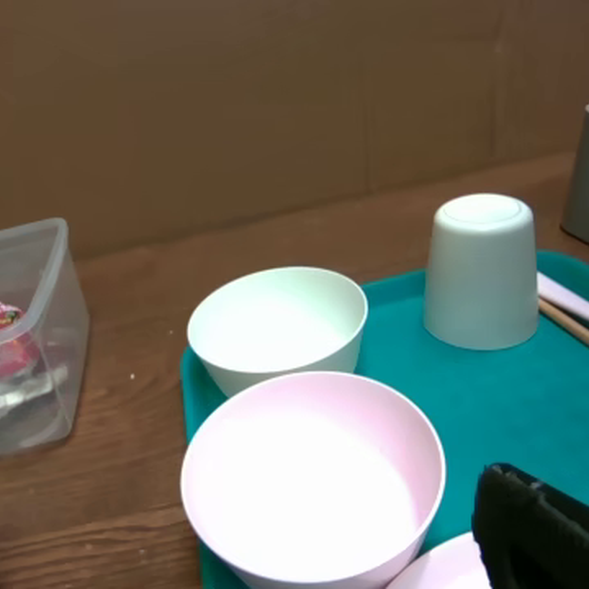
For alignment with the bowl at pixel [311, 483], would you move the gripper left or right?
=> right
Tell me the sideways distance I'd have to cover to line up with the teal tray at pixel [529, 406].
=> 6.9 in right
Distance the end effector must still advance to come level with the bowl at pixel [311, 483]?
=> 5.4 in
